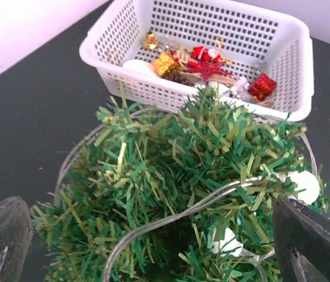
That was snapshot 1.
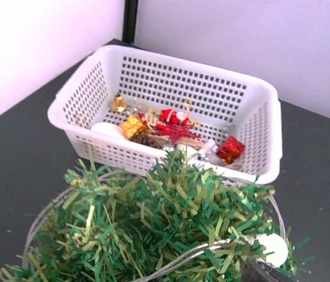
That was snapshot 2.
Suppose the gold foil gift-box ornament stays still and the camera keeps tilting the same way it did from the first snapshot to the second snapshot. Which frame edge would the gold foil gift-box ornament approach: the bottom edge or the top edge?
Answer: The bottom edge
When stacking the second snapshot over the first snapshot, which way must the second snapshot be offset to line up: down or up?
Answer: Up
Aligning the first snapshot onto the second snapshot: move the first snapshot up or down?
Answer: Down
